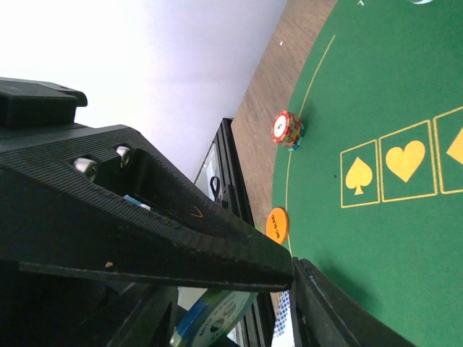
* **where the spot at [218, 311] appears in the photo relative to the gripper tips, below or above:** below
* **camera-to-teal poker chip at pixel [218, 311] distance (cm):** 8
